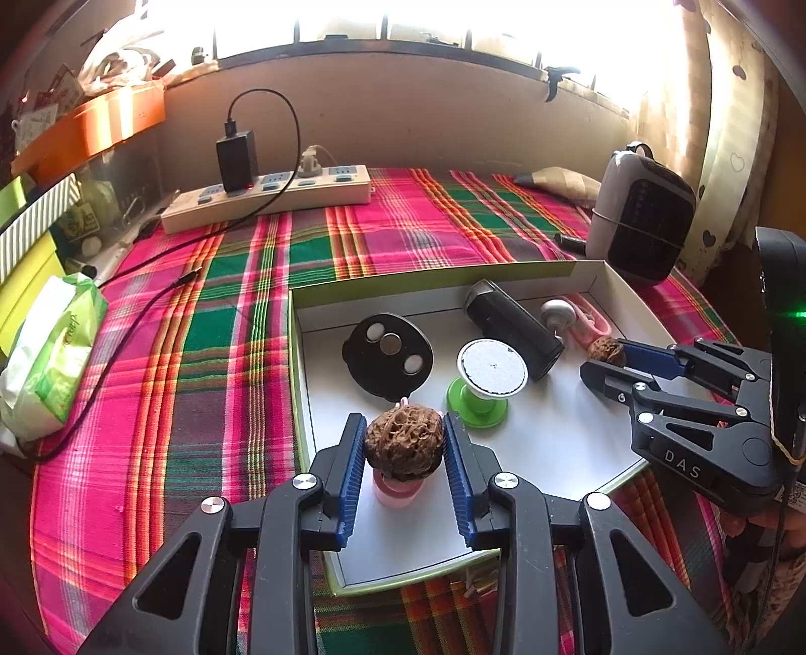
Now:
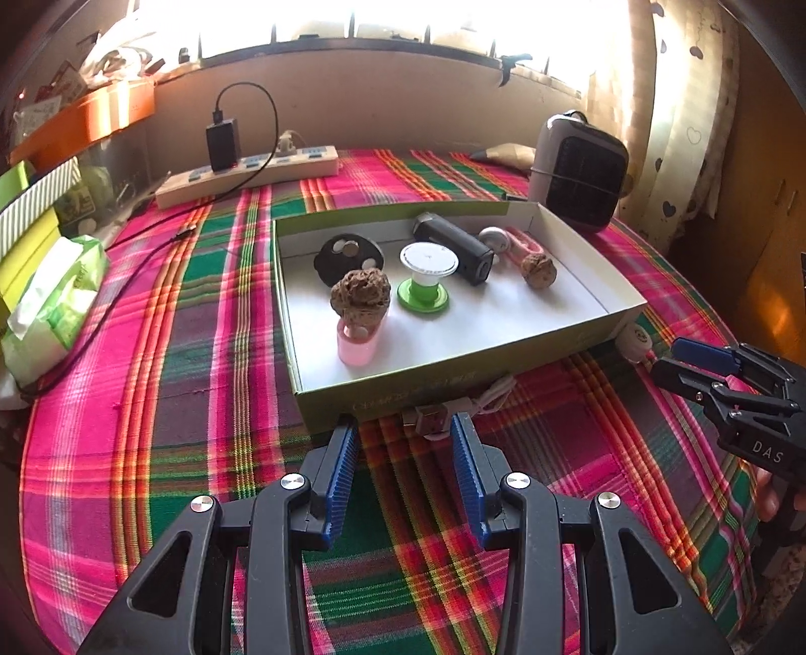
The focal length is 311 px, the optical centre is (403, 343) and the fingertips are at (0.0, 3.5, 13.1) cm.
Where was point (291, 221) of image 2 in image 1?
[316, 290]
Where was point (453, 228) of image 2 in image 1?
[517, 309]
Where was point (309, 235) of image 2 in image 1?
[337, 307]
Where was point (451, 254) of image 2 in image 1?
[519, 360]
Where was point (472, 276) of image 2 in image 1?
[535, 373]
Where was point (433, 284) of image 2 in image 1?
[494, 398]
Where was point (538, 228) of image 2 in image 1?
[601, 292]
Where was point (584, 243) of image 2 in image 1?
[648, 311]
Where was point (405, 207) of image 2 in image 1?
[458, 270]
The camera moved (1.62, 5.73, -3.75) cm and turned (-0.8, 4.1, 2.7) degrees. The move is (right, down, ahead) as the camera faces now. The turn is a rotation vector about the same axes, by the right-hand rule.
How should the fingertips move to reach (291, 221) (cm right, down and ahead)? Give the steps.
Match in image 1: (316, 290)
Lens distortion: too large to triangulate
Depth ~ 19.6 cm
Right of the camera ~ -7.8 cm
Down from the camera ~ -8.5 cm
From the fingertips = (right, down, depth) - fingertips = (-7.8, -8.5, 19.6) - (0.0, 3.5, 13.1) = (-7.8, -12.0, 6.5) cm
Between the fingers? no
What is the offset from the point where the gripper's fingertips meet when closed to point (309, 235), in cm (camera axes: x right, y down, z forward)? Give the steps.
Match in image 1: (337, 307)
Lens distortion: too large to triangulate
Depth ~ 20.9 cm
Right of the camera ~ -6.8 cm
Down from the camera ~ -7.8 cm
From the fingertips = (right, down, depth) - fingertips = (-6.8, -7.8, 20.9) - (0.0, 3.5, 13.1) = (-6.8, -11.3, 7.8) cm
Between the fingers? no
